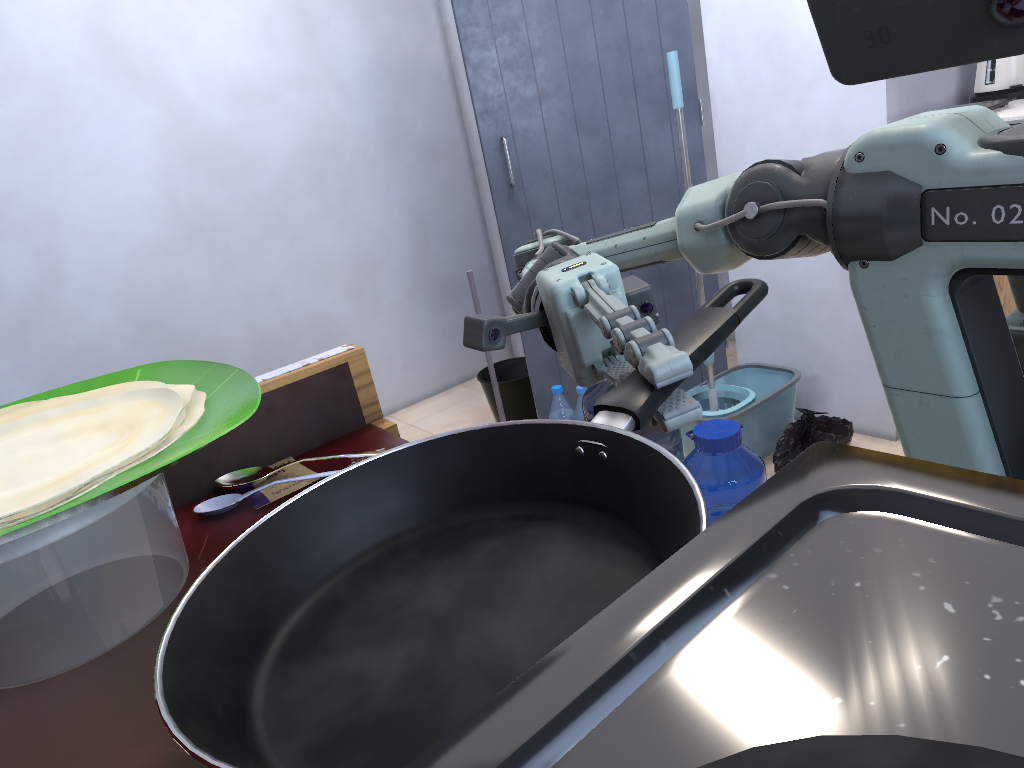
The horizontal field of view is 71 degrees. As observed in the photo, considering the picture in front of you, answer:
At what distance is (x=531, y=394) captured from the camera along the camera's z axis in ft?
8.970

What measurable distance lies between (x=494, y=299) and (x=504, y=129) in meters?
1.448

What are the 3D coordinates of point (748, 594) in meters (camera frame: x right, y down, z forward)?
(0.061, 0.054, 0.185)

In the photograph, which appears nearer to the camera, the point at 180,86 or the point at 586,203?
the point at 586,203

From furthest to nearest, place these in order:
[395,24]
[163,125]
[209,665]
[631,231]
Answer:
[395,24] → [163,125] → [631,231] → [209,665]

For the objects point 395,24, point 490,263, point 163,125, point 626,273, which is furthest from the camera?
point 490,263

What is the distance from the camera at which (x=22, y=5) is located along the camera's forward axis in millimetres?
2314

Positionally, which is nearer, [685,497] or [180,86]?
[685,497]

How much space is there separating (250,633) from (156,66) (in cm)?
279.2

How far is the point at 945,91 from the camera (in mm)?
2035

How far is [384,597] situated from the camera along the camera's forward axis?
365 millimetres

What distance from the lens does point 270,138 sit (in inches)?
111.44

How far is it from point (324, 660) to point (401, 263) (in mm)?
3024

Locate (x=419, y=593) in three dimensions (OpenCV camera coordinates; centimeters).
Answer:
(-4.6, 10.5, 36.0)

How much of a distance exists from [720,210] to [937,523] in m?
0.560

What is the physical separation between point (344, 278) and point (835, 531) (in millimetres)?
3051

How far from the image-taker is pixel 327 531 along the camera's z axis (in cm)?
39.7

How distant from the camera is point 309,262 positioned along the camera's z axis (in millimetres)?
2999

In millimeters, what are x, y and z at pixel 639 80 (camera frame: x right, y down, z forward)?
(391, -931, 2205)

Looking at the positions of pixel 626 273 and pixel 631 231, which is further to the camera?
pixel 626 273

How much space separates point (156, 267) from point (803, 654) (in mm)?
2897

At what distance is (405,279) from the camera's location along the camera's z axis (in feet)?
10.742

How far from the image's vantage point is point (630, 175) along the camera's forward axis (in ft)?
7.503
